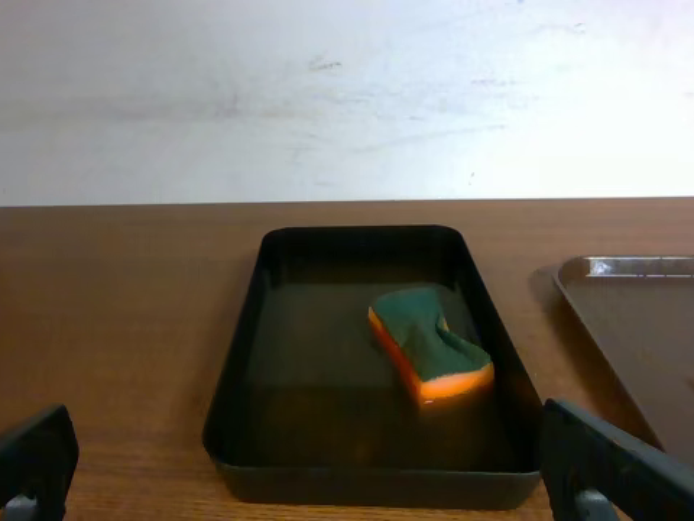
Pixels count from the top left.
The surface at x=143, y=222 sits 594 millimetres from the camera.
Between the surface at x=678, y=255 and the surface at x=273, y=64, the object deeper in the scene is the surface at x=273, y=64.
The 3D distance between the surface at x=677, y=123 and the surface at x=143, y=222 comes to 669 millimetres.
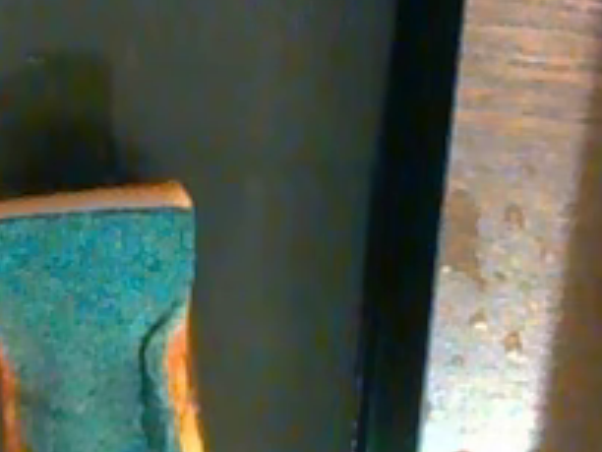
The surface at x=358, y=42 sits 269 millimetres from the camera.
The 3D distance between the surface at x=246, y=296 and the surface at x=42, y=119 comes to 74 millimetres.
